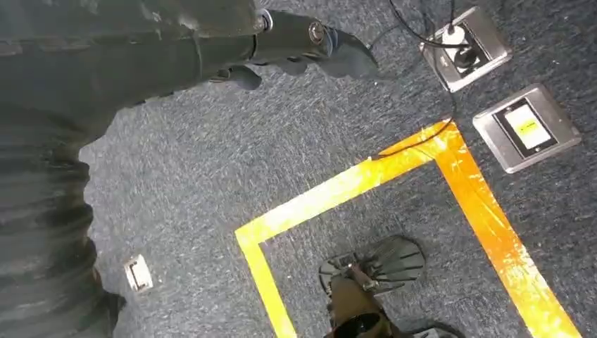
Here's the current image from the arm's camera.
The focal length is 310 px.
Is the spot at pixel 274,265 nearer than 30 centimetres to the camera or not?
No.
Is the spot at pixel 223,275 nearer than 200 centimetres to the camera or not?
Yes.
Is the spot at pixel 350,176 nearer than 150 centimetres to the camera or not?
Yes.
Is the spot at pixel 379,188 nearer than 160 centimetres to the camera or not?
Yes.
Is the spot at pixel 105,189 nearer than 73 centimetres to the camera or not?
No.
Is the spot at pixel 585,189 nearer than 30 centimetres to the camera or not?
No.
How far would I have to move to get from the spot at pixel 530,245 to the spot at pixel 223,275 in a straight line? Use centimetres. Leave out the unit.
70.5
